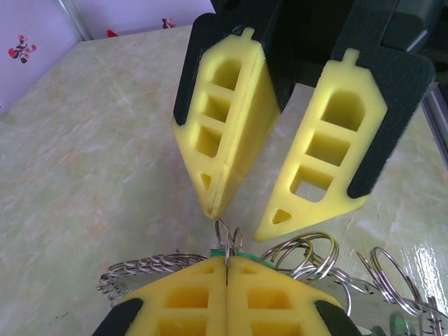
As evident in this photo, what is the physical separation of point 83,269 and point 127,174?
0.393 ft

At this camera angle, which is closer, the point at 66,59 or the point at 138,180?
the point at 138,180

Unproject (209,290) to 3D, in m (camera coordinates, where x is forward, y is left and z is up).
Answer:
(0.069, 0.004, -0.031)

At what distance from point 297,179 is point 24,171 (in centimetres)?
43.7

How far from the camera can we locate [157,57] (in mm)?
551

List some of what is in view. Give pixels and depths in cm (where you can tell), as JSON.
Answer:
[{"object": "table", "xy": [105, 140], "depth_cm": 40.4}, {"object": "keyring", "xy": [227, 238]}]

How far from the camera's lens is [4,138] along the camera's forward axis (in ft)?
1.545

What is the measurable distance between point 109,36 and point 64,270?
68.9 cm

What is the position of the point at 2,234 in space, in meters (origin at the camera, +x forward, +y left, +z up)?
(0.322, 0.262, -0.079)

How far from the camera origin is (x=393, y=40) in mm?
71

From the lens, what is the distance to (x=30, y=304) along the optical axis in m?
0.256

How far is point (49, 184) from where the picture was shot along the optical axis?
14.35 inches

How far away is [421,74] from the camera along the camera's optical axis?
6.9 centimetres

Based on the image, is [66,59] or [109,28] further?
[109,28]

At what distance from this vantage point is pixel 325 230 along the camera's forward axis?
0.240m

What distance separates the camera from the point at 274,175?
0.964 feet

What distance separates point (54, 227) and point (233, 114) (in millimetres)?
308
